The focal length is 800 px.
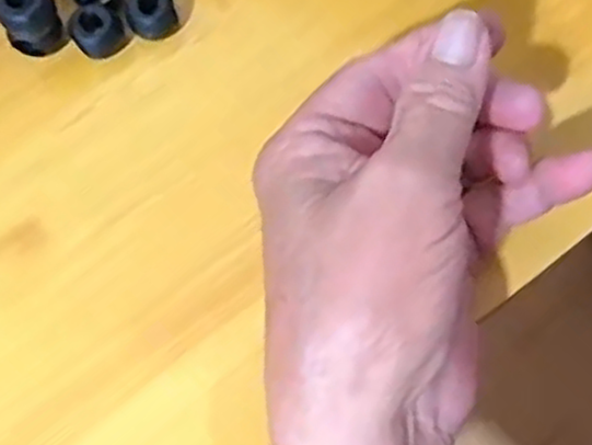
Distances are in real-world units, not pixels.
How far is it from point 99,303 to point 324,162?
0.092 meters

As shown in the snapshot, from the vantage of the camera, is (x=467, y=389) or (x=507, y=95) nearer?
(x=467, y=389)

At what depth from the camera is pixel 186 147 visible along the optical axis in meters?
0.268

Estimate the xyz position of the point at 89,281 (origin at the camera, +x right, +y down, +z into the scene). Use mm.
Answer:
(-64, 18, 252)

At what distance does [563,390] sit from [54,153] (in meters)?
0.593

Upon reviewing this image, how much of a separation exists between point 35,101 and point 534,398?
0.587 m

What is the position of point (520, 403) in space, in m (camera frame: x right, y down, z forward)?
(0.209, 0.169, 0.728)

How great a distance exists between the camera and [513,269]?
0.814 feet

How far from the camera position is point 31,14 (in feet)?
0.853

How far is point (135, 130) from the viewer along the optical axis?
271 millimetres

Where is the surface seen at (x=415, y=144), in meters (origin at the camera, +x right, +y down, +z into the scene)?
(0.028, -0.018, 0.186)

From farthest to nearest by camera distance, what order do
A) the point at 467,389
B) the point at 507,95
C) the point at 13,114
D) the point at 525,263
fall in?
the point at 13,114 → the point at 525,263 → the point at 507,95 → the point at 467,389

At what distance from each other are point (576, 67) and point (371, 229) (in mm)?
131

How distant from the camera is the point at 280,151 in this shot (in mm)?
206

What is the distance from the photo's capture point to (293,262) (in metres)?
0.182

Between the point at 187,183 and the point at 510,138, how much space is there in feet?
0.343

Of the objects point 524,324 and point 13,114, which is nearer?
point 13,114

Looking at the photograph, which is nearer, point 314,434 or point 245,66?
point 314,434

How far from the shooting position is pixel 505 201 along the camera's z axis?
229 mm

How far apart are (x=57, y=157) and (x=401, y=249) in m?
0.141

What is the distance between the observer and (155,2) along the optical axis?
0.271 m

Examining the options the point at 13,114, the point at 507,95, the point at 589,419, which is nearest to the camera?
the point at 507,95

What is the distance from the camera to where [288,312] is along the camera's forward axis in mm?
181
